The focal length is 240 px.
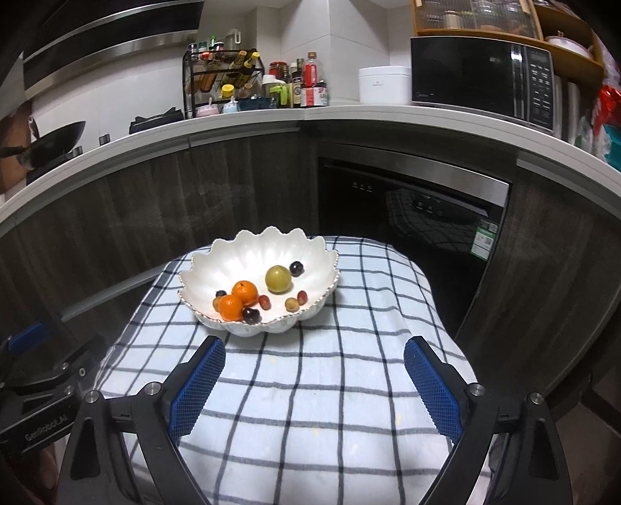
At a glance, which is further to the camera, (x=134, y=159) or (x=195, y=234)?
(x=195, y=234)

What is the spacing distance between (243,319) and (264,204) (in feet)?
1.608

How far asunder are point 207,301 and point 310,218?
1.921 ft

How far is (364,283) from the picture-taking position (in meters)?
0.456

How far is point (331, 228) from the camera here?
0.849m

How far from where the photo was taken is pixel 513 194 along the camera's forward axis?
1.087 ft

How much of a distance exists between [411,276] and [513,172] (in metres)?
0.301

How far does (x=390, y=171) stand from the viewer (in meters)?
0.575

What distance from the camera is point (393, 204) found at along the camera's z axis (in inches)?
23.68

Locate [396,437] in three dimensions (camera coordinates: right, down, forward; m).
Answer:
(0.096, 0.204, 0.200)

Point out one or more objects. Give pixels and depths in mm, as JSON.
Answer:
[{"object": "checked cloth", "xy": [311, 390], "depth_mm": 270}, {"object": "yellow-green round fruit", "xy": [278, 278], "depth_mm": 419}, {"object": "white scalloped bowl", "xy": [248, 255], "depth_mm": 513}]

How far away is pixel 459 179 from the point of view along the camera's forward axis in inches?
16.61

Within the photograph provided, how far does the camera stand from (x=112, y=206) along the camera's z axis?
0.474 m

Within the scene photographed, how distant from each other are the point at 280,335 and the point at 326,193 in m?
0.563

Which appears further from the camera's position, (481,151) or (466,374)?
(481,151)

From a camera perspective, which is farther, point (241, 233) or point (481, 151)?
point (241, 233)

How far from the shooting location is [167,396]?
2.42 inches

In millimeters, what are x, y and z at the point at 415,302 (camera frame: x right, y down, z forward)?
(186, 86, 394)
